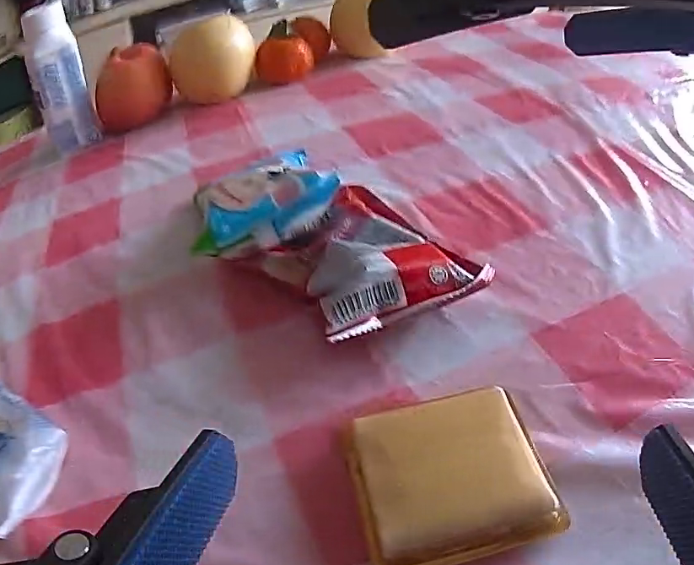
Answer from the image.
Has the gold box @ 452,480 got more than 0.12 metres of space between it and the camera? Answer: Yes
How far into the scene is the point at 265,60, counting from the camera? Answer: 0.442 metres
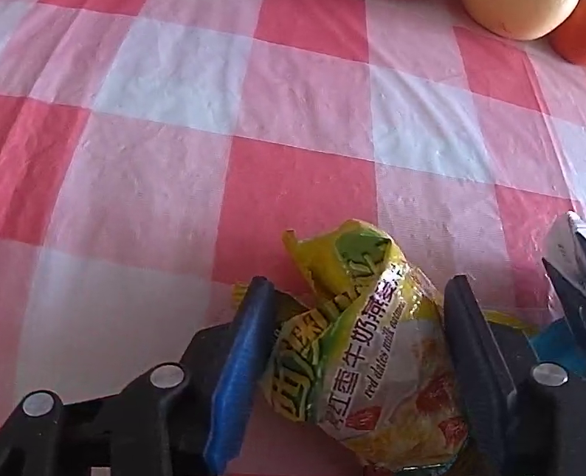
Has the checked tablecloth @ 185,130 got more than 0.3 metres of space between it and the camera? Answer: No
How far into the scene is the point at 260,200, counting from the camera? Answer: 0.156 metres
